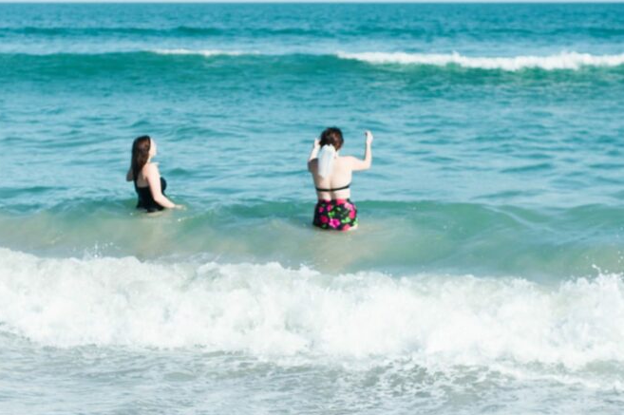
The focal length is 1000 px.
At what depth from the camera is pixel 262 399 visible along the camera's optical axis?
610cm

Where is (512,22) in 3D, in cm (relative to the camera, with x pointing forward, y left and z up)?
(7277, -1438, 1330)

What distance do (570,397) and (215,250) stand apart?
180 inches

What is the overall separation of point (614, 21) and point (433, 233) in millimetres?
68425

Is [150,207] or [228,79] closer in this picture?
[150,207]

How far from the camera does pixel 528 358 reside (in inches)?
270

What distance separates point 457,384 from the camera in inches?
251

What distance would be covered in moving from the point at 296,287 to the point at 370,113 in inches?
467

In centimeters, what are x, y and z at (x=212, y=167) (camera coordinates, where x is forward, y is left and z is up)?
(1362, 137, 55)

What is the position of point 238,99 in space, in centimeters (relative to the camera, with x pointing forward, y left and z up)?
(2168, 159, 235)

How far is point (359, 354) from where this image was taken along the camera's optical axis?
6980 mm

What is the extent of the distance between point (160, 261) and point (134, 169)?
185cm

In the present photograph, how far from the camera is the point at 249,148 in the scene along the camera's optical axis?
15188 mm

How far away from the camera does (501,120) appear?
18.1 m

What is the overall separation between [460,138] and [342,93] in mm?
7074

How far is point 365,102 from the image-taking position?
2138 cm

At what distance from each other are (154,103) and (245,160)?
7.74 meters

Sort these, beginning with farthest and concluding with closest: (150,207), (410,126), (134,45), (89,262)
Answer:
(134,45) → (410,126) → (150,207) → (89,262)

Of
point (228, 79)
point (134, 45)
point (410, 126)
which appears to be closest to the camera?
point (410, 126)

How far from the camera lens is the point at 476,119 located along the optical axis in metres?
18.3

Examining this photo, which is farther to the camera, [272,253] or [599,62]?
[599,62]

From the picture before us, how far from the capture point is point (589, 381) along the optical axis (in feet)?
21.3

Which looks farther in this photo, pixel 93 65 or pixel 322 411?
pixel 93 65
